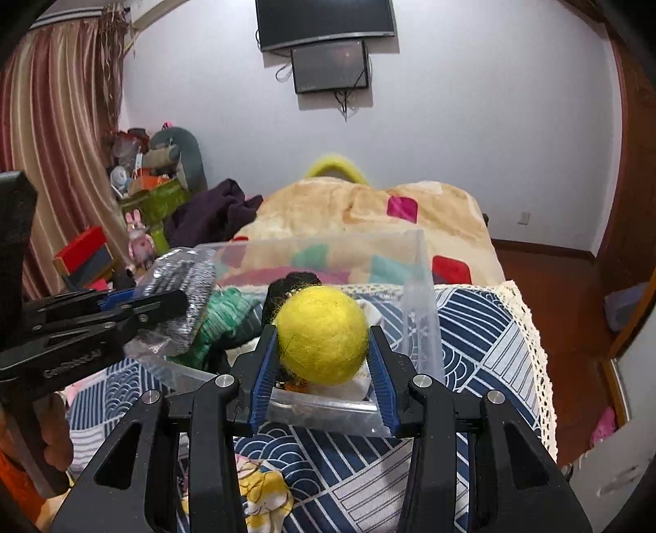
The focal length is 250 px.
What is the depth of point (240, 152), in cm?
143.0
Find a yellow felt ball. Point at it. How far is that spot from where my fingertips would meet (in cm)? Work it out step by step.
Where the fingertips would meet: pixel (322, 342), depth ≈ 12.9 cm
Yellow felt ball: pixel (322, 334), depth ≈ 10.2 cm
Ahead = object depth - fingertip depth = 10.2 - 12.9 = -2.7 cm
Right of the fingertips ≈ 0.0 cm
Down from the fingertips ≈ -1.1 cm
Distance = sqrt(ahead^2 + right^2 + down^2) = sqrt((-2.7)^2 + 0.0^2 + (-1.1)^2) = 2.9 cm
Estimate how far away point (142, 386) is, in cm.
21.1
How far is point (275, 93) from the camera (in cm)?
117.0
